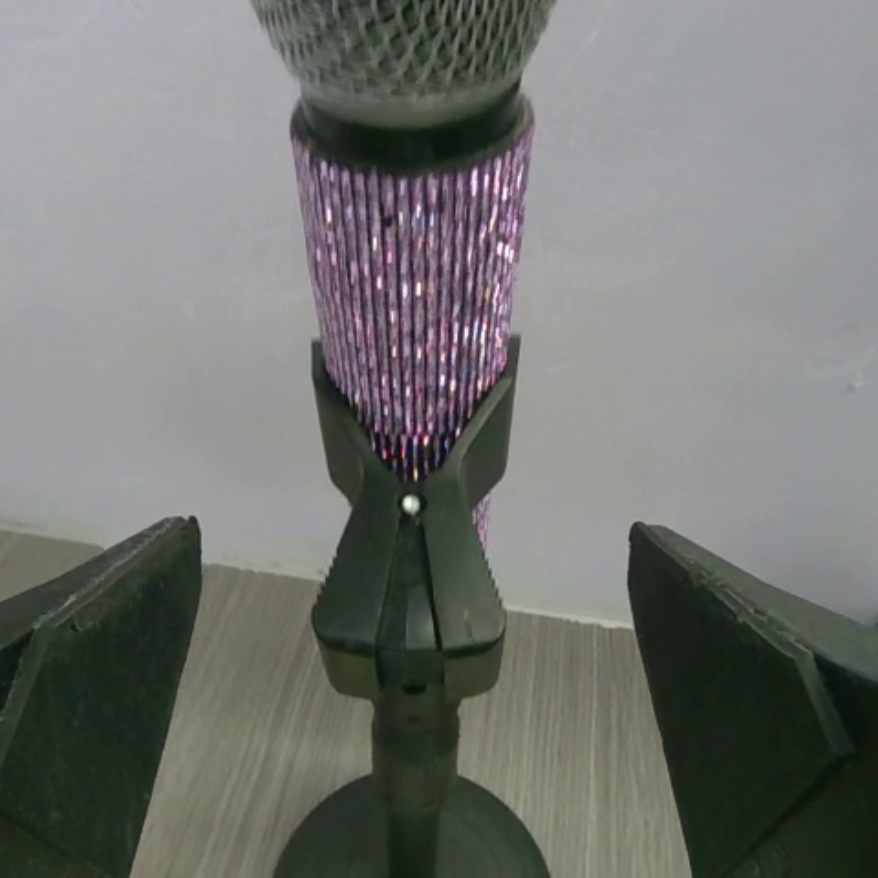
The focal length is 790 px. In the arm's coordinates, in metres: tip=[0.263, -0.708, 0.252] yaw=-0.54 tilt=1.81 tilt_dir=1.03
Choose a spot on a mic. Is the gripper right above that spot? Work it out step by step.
Mic: pixel (412, 119)
Going straight down, the gripper lands at: (412, 538)
Gap right in the image ~ 0.001 m
Gap up in the image ~ 0.005 m
Image right, in the arm's axes = (cos(yaw), sin(yaw)) = (cos(-0.54), sin(-0.54)) = (0.858, -0.514)
Image up, in the arm's axes = (-sin(yaw), cos(yaw)) = (0.514, 0.858)
Move = gap right * image right + gap up * image up = 0.001 * (0.858, -0.514) + 0.005 * (0.514, 0.858) = (0.003, 0.004) m
Target = tip + move = (0.263, -0.708) + (0.003, 0.004) = (0.266, -0.704) m
Length of the move = sqrt(0.003**2 + 0.004**2) = 0.005 m
Lined up (within 0.02 m)? 0.005 < 0.02, so yes
